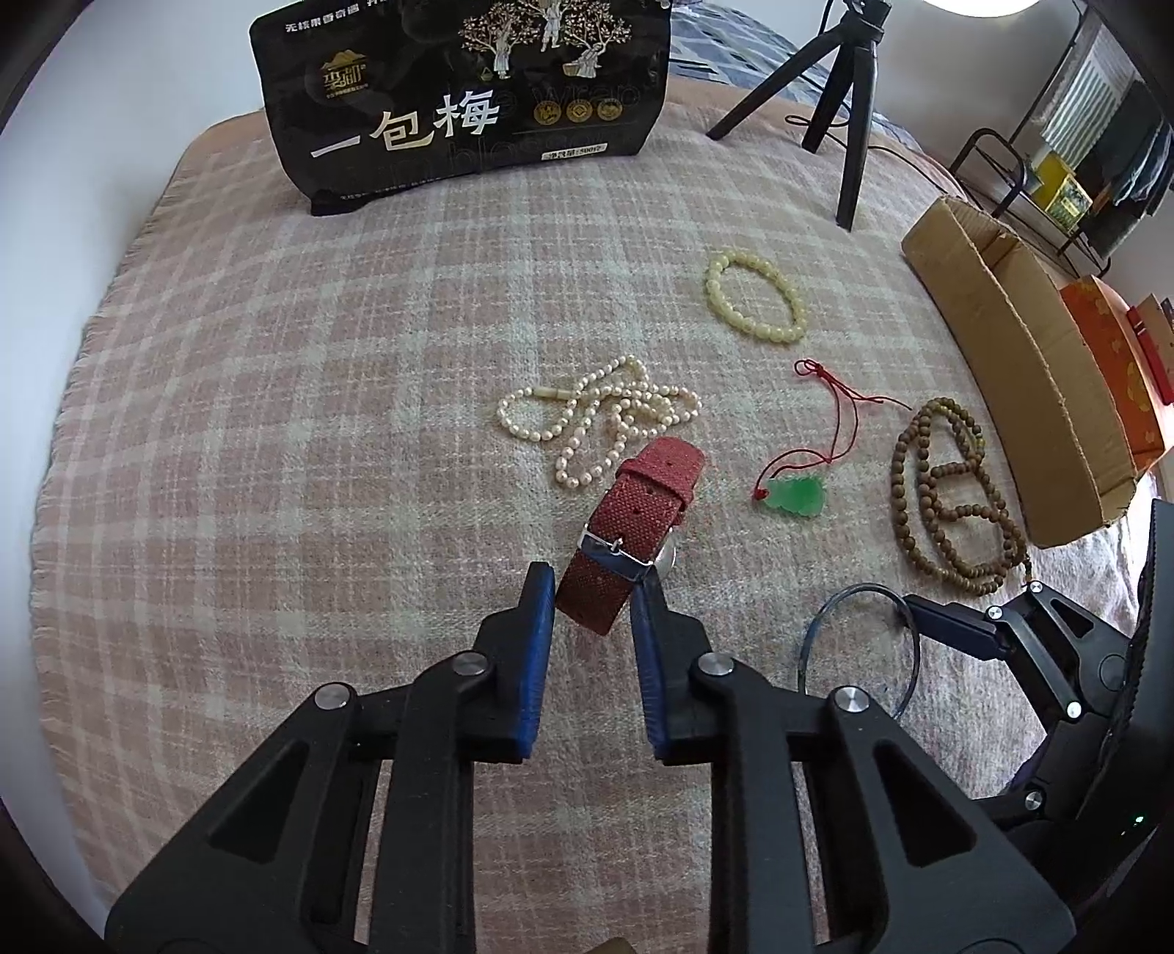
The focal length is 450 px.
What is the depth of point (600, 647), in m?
0.148
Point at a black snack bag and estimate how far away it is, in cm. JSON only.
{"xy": [385, 97], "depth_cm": 16.6}
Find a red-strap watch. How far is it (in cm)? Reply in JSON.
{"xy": [650, 494], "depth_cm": 11.6}
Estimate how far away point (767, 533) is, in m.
0.170
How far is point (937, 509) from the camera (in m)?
0.181
